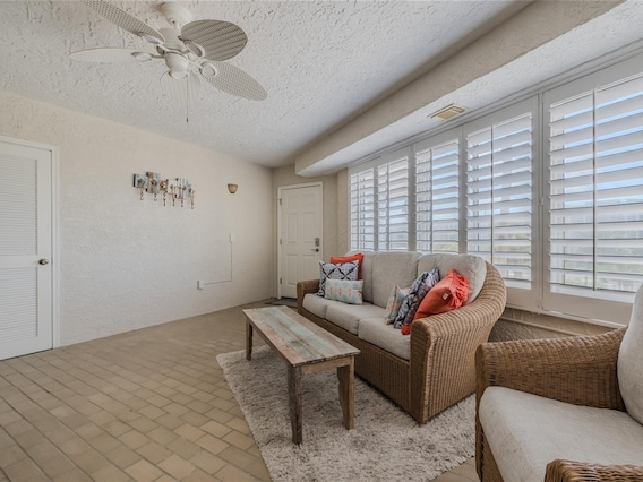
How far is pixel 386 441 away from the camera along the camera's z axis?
5.12ft

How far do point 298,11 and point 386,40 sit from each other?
2.01 feet

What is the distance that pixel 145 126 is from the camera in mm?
3607

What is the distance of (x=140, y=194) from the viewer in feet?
12.3

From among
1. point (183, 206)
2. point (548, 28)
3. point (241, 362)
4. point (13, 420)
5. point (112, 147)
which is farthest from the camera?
point (183, 206)

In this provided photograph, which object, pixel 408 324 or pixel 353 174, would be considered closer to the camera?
pixel 408 324

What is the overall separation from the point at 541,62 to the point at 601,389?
5.92 ft

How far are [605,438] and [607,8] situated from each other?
1.82 m

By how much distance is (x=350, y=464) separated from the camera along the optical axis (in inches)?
55.4

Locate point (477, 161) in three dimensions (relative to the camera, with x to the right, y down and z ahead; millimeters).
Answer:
(1314, -672, 2422)

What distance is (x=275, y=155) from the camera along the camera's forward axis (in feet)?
15.4

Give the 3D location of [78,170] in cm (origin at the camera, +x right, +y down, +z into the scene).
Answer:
(-263, -77, 328)

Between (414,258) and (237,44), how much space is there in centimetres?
214

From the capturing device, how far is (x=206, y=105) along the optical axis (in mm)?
3003

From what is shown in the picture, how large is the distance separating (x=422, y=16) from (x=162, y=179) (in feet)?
11.6

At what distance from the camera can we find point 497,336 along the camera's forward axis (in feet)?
7.52

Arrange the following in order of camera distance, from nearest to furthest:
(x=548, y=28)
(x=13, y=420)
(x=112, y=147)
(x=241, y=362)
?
(x=548, y=28) → (x=13, y=420) → (x=241, y=362) → (x=112, y=147)

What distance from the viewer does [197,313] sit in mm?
4371

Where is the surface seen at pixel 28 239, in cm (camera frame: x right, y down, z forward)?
(-286, -2, 299)

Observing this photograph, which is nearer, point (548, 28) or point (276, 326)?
point (548, 28)

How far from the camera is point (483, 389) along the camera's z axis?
1.18 m

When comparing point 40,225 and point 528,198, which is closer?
point 528,198

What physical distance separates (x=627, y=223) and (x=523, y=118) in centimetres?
99
